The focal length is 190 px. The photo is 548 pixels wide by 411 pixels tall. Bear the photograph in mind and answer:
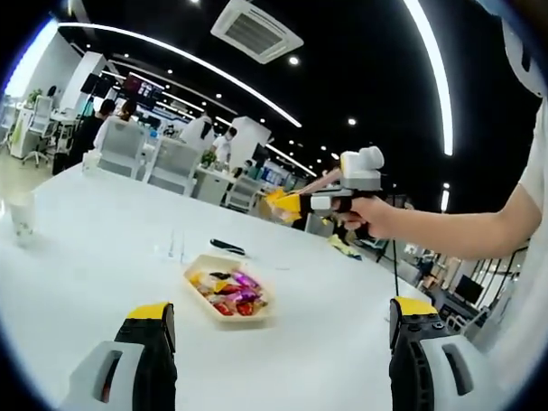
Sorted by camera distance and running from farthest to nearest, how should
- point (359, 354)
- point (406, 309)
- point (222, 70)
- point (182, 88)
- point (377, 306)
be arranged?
point (182, 88) > point (222, 70) > point (377, 306) > point (359, 354) > point (406, 309)

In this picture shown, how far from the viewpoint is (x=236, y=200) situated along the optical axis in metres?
3.071

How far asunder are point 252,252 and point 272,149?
199.68 inches

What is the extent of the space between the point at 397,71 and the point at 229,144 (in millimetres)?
3431

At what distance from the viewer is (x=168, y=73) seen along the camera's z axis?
371.4 cm

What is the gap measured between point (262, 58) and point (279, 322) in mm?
2736

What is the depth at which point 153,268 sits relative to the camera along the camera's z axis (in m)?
0.318

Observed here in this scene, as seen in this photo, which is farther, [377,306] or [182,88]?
[182,88]

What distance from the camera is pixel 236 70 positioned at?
9.817 ft

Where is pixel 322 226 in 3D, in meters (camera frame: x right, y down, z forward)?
(0.450, 0.190, 1.728)

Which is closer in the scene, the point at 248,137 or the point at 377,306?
the point at 377,306

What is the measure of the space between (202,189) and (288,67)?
242.7cm

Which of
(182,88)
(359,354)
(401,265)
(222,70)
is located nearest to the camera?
(359,354)

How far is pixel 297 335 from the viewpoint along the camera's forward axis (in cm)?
32.4

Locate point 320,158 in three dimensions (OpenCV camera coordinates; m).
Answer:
(1.377, -1.395, 5.434)

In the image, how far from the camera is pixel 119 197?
506mm

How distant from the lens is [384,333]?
1.377 ft

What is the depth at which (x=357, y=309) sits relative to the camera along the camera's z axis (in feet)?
1.765

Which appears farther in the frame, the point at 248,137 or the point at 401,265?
the point at 248,137

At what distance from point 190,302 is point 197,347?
0.331 ft

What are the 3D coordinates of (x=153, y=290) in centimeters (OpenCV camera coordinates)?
(-21.3, 14.6, 26.5)

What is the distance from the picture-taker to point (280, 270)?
0.618 m

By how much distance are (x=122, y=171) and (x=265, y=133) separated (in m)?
4.513
